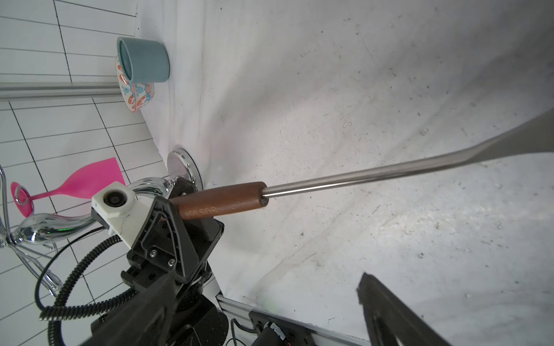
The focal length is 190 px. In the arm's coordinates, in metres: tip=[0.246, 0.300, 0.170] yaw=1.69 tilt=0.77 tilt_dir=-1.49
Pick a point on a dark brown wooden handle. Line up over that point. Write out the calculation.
Dark brown wooden handle: pixel (233, 198)
Spot straight below the gripper: (376, 178)
Gap right in the picture ~ -0.060 m
Gap up in the picture ~ 0.008 m (measured in the arm's xy plane; from this camera angle, the point appears below the landing spot)
Picture right, in the arm's axes = (cos(yaw), sin(yaw)) = (cos(1.69), sin(1.69)) = (-0.119, 0.993)
Picture up, in the arm's axes = (-sin(yaw), cos(yaw)) = (-0.993, -0.119)
Move = gap right * picture right + gap up * picture up = -0.060 * (-0.119, 0.993) + 0.008 * (-0.993, -0.119) = (-0.001, -0.061) m
Target = tip + move = (0.246, 0.300) + (-0.001, -0.061) = (0.245, 0.239) m
Length of the move = sqrt((-0.001)**2 + (-0.061)**2) = 0.061 m
Already lined up (within 0.02 m)? 0.061 >= 0.02, so no
